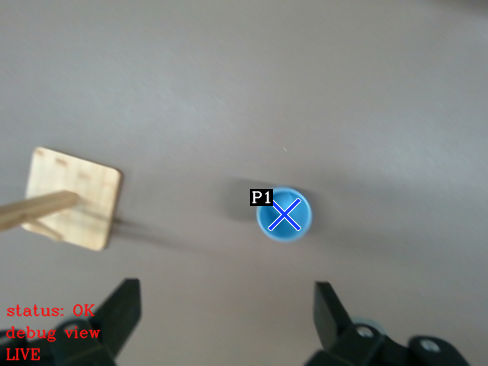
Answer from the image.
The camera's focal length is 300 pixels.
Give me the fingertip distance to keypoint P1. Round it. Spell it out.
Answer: thirty-seven centimetres
